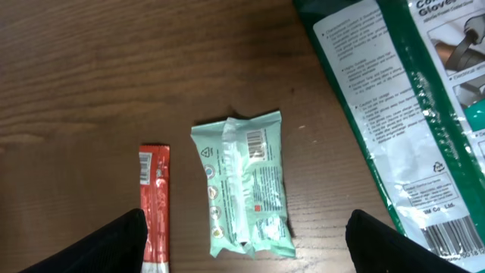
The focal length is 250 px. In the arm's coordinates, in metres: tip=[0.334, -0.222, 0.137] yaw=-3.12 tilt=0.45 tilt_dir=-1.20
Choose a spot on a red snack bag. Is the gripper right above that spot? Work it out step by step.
Red snack bag: at (154, 154)
Where the gripper would land: (266, 170)
Offset right in the image ≈ -0.117 m
Offset up in the image ≈ 0.010 m
Image right, in the arm's axes = (cos(yaw), sin(yaw)) = (cos(-3.12), sin(-3.12)) = (-1.000, -0.022)
Image up, in the arm's axes = (-sin(yaw), cos(yaw)) = (0.022, -1.000)
Move = offset right · image right + offset up · image up = -0.117 · (-1.000, -0.022) + 0.010 · (0.022, -1.000) = (0.117, -0.007) m
Target = tip + move = (0.334, -0.222) + (0.117, -0.007) = (0.451, -0.229) m
Length of the move = √(0.117² + (-0.007)²) = 0.117 m
Lined up (within 0.02 m)? 0.117 ≥ 0.02, so no
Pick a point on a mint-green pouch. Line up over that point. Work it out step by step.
Mint-green pouch: at (238, 143)
Where the gripper would land: (266, 170)
Offset right in the image ≈ -0.025 m
Offset up in the image ≈ 0.024 m
Image right, in the arm's axes = (cos(yaw), sin(yaw)) = (cos(-3.12), sin(-3.12)) = (-1.000, -0.022)
Image up, in the arm's axes = (-sin(yaw), cos(yaw)) = (0.022, -1.000)
Move = offset right · image right + offset up · image up = -0.025 · (-1.000, -0.022) + 0.024 · (0.022, -1.000) = (0.026, -0.023) m
Target = tip + move = (0.334, -0.222) + (0.026, -0.023) = (0.360, -0.245) m
Length of the move = √(0.026² + (-0.023)²) = 0.035 m
Lined up before the move (within 0.02 m)? 0.035 ≥ 0.02, so no
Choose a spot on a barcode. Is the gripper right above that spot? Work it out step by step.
Barcode: at (452, 236)
Where the gripper would land: (266, 170)
Offset right in the image ≈ 0.152 m
Offset up in the image ≈ -0.048 m
Image right, in the arm's axes = (cos(yaw), sin(yaw)) = (cos(-3.12), sin(-3.12)) = (-1.000, -0.022)
Image up, in the arm's axes = (-sin(yaw), cos(yaw)) = (0.022, -1.000)
Move = offset right · image right + offset up · image up = 0.152 · (-1.000, -0.022) + (-0.048) · (0.022, -1.000) = (-0.153, 0.045) m
Target = tip + move = (0.334, -0.222) + (-0.153, 0.045) = (0.181, -0.177) m
Length of the move = √((-0.153)² + 0.045²) = 0.159 m
Lined up (within 0.02 m)? 0.159 ≥ 0.02, so no
